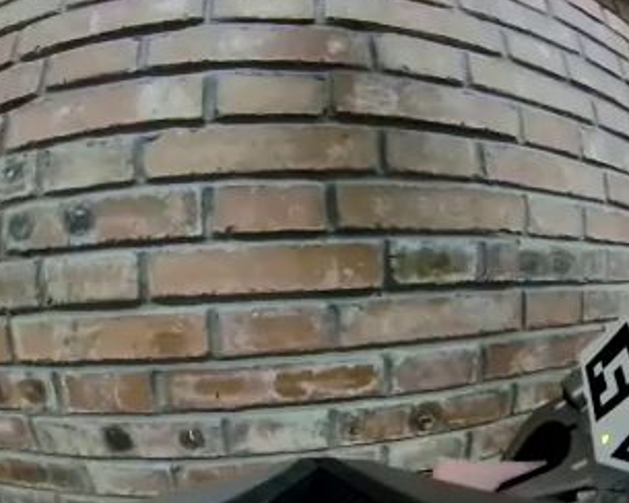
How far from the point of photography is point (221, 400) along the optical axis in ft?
0.94

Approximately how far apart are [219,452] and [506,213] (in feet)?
1.41

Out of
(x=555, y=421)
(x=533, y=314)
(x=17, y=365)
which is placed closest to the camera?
(x=555, y=421)

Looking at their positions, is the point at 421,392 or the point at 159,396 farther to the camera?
the point at 421,392

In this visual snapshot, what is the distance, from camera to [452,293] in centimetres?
32.7

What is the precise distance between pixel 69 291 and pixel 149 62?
25.2cm

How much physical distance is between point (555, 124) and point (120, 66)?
0.53 m

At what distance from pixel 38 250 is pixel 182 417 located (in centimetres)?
23.8

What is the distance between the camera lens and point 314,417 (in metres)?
0.30

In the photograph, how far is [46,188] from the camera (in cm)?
27.0

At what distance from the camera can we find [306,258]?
30.5 centimetres

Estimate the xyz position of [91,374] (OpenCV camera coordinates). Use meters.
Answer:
(-0.237, 0.121, 0.268)

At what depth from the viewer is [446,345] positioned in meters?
0.33

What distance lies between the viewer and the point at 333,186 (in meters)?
0.31

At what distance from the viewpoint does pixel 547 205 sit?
35.3 cm

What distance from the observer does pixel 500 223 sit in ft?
1.11

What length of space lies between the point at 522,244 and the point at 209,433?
0.42m

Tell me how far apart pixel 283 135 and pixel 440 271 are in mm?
215

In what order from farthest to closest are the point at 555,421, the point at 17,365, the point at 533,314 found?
1. the point at 533,314
2. the point at 17,365
3. the point at 555,421

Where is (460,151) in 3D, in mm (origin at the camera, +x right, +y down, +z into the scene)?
(163, -116, 335)

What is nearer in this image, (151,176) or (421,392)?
(151,176)

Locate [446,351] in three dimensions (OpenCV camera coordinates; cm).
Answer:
(15.1, 10.9, 32.4)

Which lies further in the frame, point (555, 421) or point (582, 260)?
point (582, 260)
